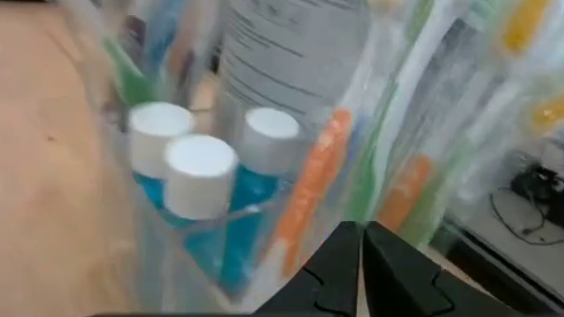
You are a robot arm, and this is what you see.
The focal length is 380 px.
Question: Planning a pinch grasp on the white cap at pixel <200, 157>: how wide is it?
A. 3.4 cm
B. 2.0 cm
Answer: B.

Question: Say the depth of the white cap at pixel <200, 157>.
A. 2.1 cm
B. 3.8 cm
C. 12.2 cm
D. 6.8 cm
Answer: C.

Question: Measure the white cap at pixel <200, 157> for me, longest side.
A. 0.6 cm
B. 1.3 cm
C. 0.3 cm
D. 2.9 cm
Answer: D.

